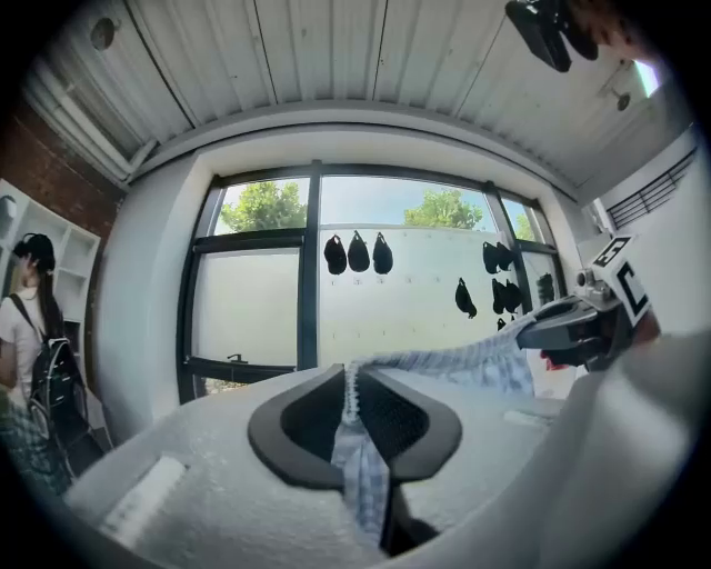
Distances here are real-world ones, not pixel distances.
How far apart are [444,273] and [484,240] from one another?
22.28 inches

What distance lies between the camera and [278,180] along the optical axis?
1184 millimetres

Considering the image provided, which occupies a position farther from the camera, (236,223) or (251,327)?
(236,223)

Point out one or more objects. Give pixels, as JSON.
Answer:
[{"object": "window", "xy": [251, 300]}]

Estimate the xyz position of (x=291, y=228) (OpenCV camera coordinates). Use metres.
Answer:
(-0.383, -0.356, 1.026)

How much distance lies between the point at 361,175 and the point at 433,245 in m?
0.797

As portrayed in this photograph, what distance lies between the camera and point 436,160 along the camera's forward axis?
112.2 centimetres

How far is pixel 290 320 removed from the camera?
925mm

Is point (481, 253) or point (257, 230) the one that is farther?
point (481, 253)

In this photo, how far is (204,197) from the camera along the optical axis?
1.020m

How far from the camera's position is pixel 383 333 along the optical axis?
977 millimetres

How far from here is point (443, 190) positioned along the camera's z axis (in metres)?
1.273

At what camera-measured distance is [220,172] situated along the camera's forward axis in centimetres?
108.3

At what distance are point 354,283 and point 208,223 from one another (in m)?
1.246

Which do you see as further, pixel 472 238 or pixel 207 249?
pixel 472 238

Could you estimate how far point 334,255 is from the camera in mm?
1027

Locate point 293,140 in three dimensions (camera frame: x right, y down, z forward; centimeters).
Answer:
(-40.3, -101.2, 94.4)

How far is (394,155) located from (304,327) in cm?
140.0
